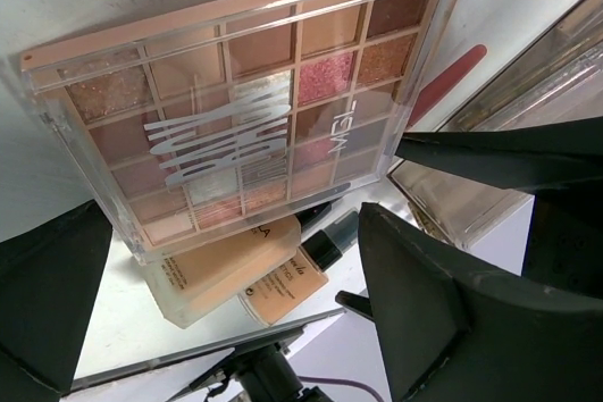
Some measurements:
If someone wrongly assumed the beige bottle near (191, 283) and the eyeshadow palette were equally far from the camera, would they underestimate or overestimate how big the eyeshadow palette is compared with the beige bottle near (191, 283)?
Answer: Overestimate.
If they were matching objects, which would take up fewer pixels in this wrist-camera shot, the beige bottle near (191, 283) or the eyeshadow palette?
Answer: The beige bottle.
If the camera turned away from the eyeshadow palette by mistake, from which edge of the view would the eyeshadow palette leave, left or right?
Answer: Left.
